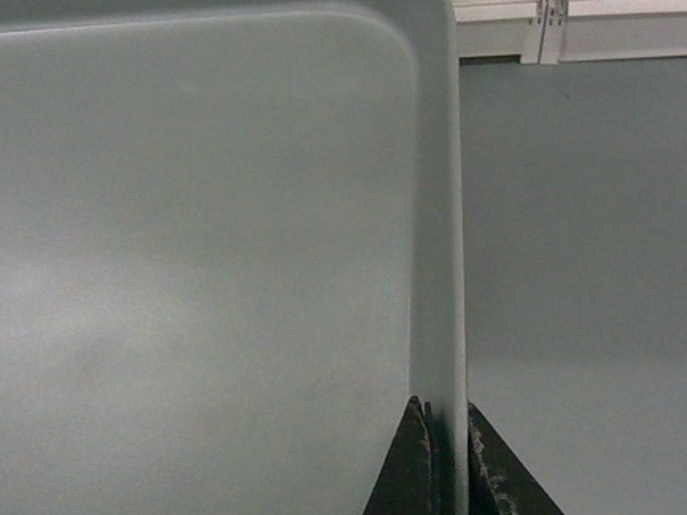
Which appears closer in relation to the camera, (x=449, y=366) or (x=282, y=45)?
(x=449, y=366)

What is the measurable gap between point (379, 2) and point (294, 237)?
6.2cm

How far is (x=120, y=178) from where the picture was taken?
0.432 ft

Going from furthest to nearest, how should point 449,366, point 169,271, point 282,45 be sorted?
point 282,45
point 169,271
point 449,366

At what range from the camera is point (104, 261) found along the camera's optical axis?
0.403 feet

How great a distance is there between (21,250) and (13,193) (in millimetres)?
15

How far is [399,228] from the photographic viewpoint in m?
0.119

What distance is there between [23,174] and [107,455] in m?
0.063

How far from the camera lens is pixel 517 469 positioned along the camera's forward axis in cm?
7.7

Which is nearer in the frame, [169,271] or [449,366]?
[449,366]

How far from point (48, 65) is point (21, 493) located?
0.311 feet

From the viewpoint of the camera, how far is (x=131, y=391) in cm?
11.2

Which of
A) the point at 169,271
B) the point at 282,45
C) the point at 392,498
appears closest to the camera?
the point at 392,498

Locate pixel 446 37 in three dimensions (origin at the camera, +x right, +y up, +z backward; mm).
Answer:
(21, 46, -133)

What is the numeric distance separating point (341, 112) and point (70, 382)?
0.237 ft

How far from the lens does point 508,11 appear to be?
129.2 cm

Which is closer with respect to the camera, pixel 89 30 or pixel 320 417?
pixel 320 417

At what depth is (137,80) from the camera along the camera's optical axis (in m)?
0.144

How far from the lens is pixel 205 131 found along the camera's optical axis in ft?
0.439

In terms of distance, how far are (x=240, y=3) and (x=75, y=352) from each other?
0.087 m

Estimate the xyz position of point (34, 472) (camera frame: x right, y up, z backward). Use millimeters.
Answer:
(-52, -36, -109)

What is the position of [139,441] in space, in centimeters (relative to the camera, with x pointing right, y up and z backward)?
(-3.4, -3.1, -10.8)

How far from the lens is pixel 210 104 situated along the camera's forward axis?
138mm
